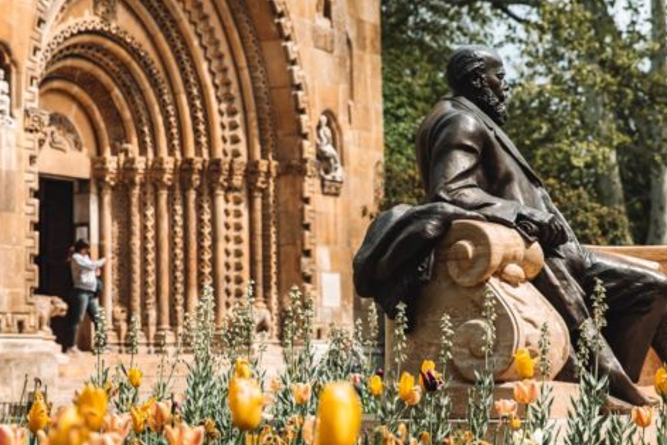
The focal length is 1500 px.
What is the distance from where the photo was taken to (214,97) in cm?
2238

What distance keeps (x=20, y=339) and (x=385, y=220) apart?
9526 millimetres

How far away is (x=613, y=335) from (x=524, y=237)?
38.1 inches

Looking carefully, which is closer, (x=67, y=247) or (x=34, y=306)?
(x=34, y=306)

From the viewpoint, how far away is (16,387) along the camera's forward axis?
53.3ft

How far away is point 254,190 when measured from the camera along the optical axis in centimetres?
2271

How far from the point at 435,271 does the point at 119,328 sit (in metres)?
14.2

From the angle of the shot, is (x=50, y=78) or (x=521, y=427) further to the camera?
(x=50, y=78)

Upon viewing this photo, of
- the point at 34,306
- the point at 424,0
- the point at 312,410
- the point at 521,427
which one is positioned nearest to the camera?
the point at 521,427

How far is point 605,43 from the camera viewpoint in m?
27.6

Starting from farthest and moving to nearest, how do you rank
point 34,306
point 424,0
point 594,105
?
point 424,0, point 594,105, point 34,306

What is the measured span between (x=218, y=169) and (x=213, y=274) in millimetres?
1550

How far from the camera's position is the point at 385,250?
781 centimetres

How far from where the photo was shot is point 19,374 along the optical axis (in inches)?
644

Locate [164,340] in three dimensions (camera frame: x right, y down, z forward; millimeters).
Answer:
(-2384, 1673, 21303)

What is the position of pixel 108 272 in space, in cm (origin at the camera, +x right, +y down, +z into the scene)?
(-322, 72, 2157)

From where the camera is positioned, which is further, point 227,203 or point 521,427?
point 227,203

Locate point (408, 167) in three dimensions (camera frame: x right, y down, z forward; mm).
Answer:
(1504, -1092, 30128)

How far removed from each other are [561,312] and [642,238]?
2981 cm

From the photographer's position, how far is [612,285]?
824 centimetres

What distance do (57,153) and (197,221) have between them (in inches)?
95.9

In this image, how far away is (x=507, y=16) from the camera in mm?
35301

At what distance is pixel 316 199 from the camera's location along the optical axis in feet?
75.9
